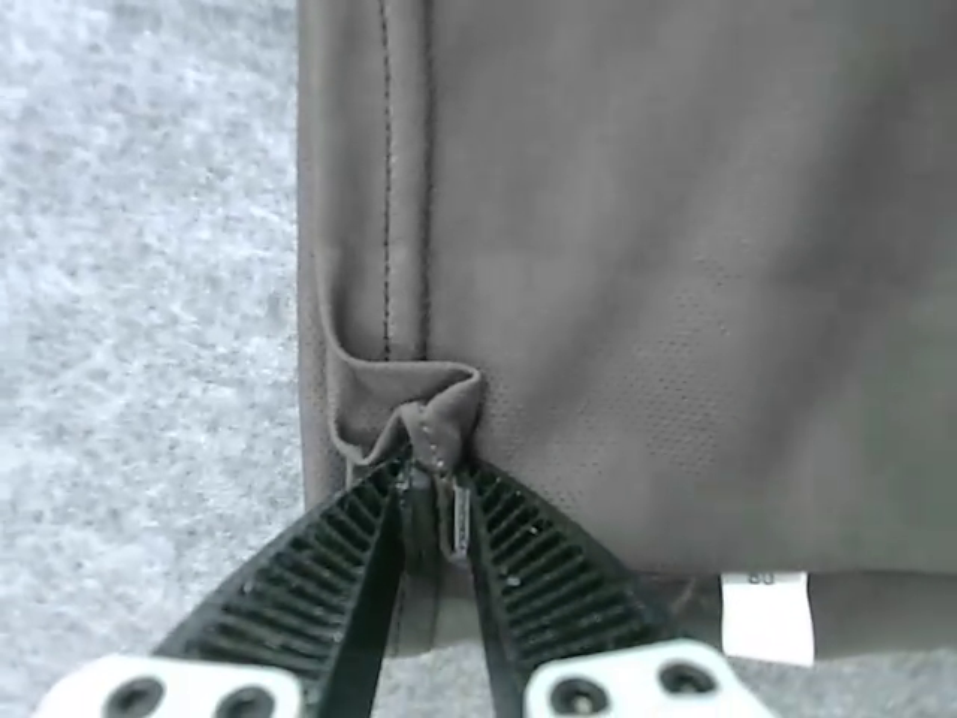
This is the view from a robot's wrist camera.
A grasp on the white label requires a jaw opening of about 0.6 in.
From the viewpoint of this photo, the white label is 5.0 in away.
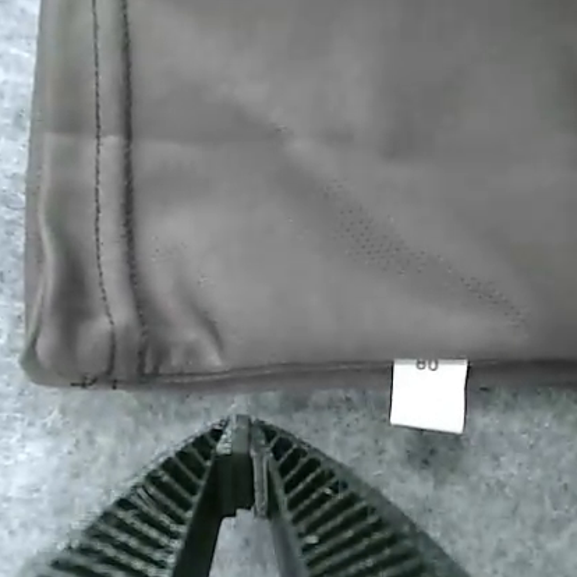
A grasp on the white tag requires a jaw opening of about 0.6 in.
From the viewpoint of this photo, the white tag is 5.0 in away.
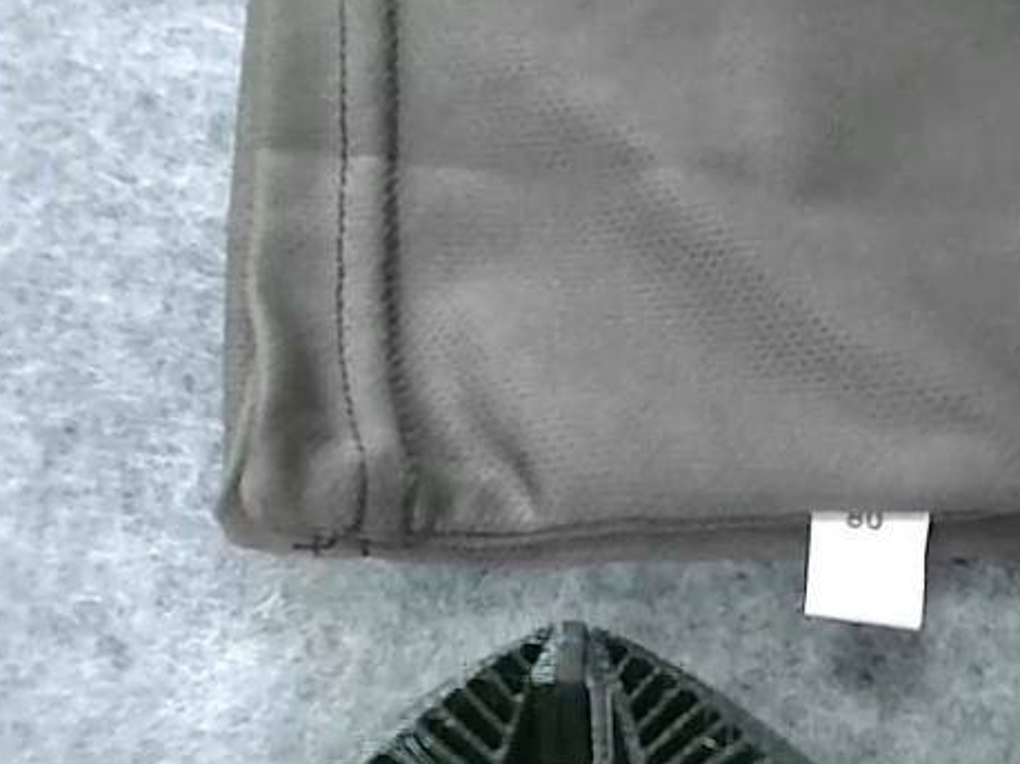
From the viewpoint of this photo, the white label is 4.9 in away.
